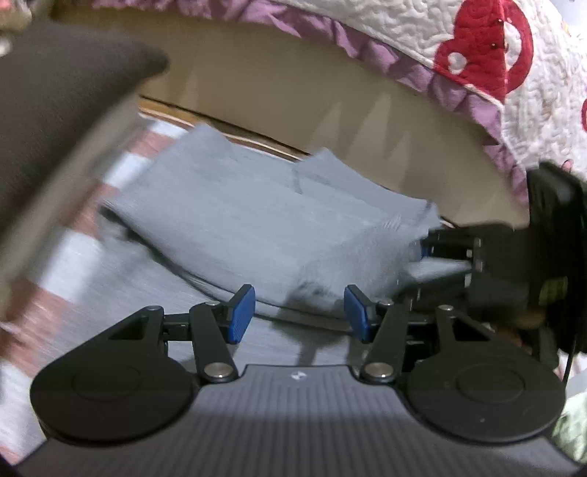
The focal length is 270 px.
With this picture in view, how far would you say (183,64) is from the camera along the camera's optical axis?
0.352m

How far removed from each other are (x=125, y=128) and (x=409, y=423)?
0.371m

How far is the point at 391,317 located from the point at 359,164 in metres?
0.416

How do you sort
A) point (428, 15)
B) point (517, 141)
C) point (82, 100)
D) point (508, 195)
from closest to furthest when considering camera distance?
point (82, 100)
point (428, 15)
point (517, 141)
point (508, 195)

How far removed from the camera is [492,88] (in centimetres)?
30.4

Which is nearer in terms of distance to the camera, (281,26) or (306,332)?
(306,332)

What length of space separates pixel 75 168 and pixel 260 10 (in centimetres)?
29.8

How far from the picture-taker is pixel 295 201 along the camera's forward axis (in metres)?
0.343

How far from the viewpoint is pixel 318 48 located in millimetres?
340

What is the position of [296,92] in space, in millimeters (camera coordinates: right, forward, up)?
(2, 390, 215)

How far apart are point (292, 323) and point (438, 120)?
15.92 inches

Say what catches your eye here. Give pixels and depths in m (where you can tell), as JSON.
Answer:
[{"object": "grey knit sweater", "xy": [256, 217]}, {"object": "mat", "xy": [84, 252], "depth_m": 0.190}, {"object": "quilted purple-frilled cover", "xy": [477, 55], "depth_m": 0.289}]

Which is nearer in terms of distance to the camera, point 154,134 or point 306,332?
point 306,332

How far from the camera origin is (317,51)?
1.122 ft

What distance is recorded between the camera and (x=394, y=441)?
38 mm

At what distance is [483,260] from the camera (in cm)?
19.0

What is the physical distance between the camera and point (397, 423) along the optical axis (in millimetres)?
43

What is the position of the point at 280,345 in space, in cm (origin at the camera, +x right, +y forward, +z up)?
(-1.2, 21.3, -9.4)
